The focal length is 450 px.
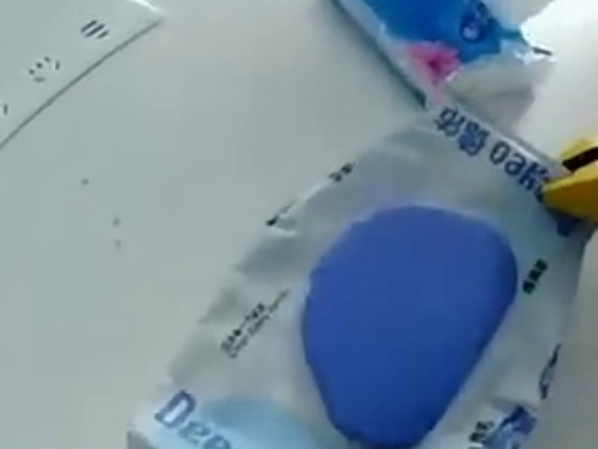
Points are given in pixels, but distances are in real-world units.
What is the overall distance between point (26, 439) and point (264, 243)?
150 mm

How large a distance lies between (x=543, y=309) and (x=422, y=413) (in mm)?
75

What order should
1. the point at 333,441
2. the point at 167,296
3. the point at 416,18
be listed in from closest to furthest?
the point at 333,441, the point at 167,296, the point at 416,18

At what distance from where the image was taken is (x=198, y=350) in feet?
0.548

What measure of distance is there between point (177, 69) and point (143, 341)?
15.8 cm

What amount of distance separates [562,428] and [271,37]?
0.877 feet

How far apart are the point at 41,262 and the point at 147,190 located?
0.068m

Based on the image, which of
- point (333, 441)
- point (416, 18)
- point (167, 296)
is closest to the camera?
point (333, 441)

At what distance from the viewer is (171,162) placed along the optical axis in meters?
0.226

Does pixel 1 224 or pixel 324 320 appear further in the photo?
pixel 1 224

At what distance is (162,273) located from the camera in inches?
7.94

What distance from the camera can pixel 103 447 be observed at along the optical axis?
0.169 m

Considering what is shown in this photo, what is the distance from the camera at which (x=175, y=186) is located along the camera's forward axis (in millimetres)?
220

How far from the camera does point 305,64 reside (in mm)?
251

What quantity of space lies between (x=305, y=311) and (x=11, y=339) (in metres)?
0.154

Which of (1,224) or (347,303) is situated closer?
(347,303)

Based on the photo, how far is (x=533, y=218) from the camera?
0.194 m

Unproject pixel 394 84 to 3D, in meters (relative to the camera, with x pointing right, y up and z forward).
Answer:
(0.051, 0.081, 0.244)

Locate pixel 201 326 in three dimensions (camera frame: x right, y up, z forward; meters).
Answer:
(-0.039, -0.039, 0.171)

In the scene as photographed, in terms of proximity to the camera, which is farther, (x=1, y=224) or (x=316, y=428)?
(x=1, y=224)

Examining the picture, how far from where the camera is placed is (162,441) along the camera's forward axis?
0.151m

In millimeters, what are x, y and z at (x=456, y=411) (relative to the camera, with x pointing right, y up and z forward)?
(62, -74, 162)

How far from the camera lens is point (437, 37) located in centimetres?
24.2
